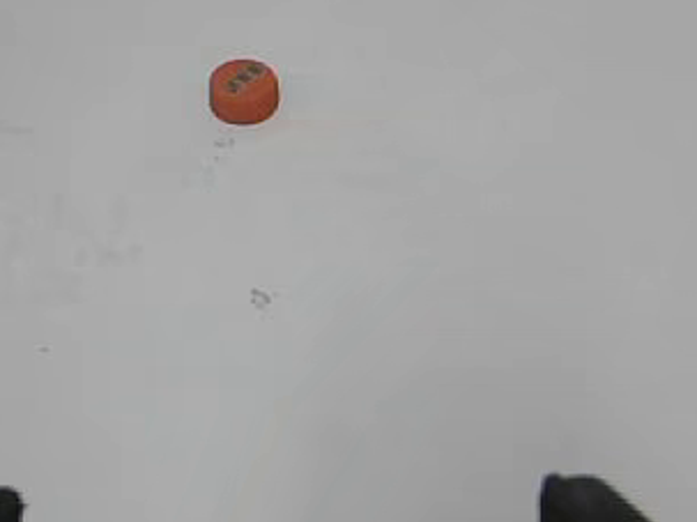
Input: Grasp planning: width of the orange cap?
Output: About 29 mm.
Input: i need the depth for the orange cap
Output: About 469 mm.
